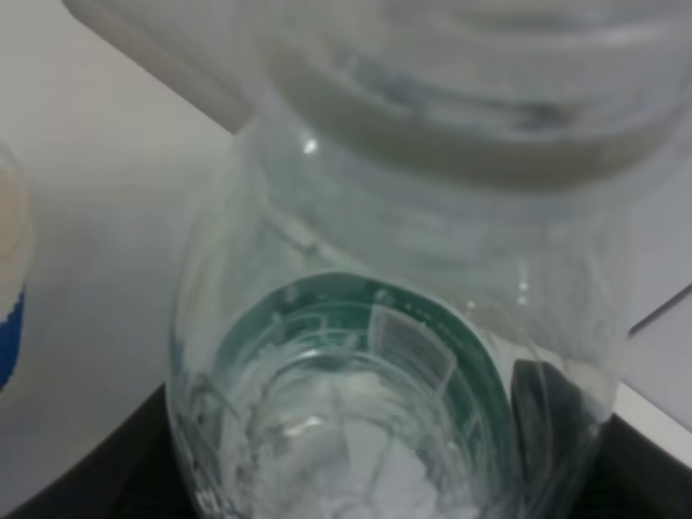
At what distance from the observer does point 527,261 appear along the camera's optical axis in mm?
357

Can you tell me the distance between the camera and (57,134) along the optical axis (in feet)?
1.075

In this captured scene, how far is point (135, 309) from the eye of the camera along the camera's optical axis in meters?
0.286

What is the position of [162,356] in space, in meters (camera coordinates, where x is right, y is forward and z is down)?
(-0.077, 0.278, 0.039)

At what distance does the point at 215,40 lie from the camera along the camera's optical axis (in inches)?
14.41

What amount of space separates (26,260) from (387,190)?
18.1 cm

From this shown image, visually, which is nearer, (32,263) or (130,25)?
(32,263)

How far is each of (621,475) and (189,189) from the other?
0.937 ft

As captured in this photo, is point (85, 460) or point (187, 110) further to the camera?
point (187, 110)

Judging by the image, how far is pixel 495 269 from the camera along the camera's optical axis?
13.97 inches

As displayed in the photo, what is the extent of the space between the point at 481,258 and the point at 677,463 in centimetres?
27.4

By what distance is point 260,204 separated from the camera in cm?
33.7

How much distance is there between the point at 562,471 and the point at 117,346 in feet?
0.705

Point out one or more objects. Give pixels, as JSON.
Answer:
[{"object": "bottle", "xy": [401, 357]}]

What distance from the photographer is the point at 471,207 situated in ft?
1.177

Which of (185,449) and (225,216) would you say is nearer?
(185,449)

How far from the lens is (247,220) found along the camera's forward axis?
329 millimetres

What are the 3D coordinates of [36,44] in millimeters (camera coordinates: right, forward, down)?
(-168, 359, -119)
